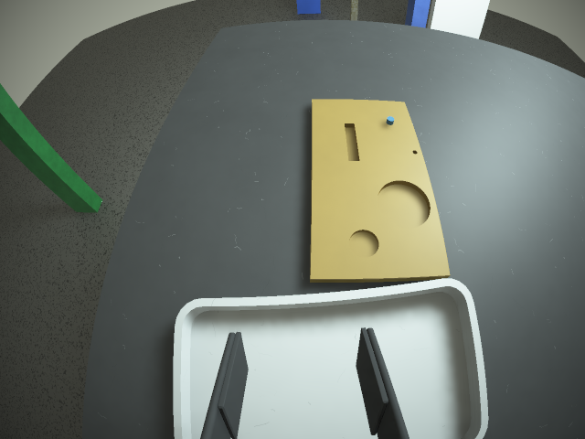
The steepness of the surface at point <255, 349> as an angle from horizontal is 0°.
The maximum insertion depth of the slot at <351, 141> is 0.6 centimetres.
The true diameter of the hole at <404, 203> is 5.0 centimetres.
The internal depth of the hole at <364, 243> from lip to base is 0.4 centimetres.
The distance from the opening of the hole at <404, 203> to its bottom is 0.6 centimetres.
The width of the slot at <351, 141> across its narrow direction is 1.1 centimetres.
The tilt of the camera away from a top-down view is 29°.
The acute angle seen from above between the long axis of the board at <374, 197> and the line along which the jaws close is 86°.
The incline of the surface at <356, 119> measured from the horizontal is 1°.
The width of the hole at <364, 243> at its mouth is 2.5 centimetres.
